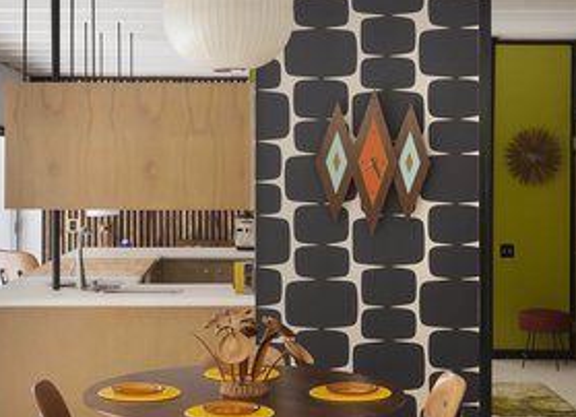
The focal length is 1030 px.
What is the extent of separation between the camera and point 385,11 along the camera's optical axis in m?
5.77

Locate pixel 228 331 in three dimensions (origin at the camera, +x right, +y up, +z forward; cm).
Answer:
(-24, -49, 409)

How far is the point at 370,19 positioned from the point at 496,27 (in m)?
3.37

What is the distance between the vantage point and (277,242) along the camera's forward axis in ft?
18.9

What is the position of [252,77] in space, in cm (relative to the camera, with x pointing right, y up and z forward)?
(-22, 80, 625)

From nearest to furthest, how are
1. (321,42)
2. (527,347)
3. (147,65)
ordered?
(321,42), (527,347), (147,65)

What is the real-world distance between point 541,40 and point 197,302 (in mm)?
4985

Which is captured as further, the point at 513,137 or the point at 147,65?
the point at 147,65

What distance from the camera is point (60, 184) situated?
19.4 feet

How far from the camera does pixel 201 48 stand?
3776 millimetres

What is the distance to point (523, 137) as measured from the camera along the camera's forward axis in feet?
30.8

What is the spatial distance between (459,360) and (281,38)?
2636 millimetres

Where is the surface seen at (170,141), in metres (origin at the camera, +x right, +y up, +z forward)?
(-0.69, 0.39, 5.96)

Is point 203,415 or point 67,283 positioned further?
point 67,283

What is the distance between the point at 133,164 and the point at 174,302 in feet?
2.78

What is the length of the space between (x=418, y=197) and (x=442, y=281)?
492 millimetres

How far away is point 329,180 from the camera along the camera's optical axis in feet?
18.8

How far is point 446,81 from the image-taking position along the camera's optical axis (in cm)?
581

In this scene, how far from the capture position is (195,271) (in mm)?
9500

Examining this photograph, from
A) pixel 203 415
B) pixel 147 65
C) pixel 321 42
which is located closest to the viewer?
pixel 203 415

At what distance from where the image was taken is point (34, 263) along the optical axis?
8850 millimetres

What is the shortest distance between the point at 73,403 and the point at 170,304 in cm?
79
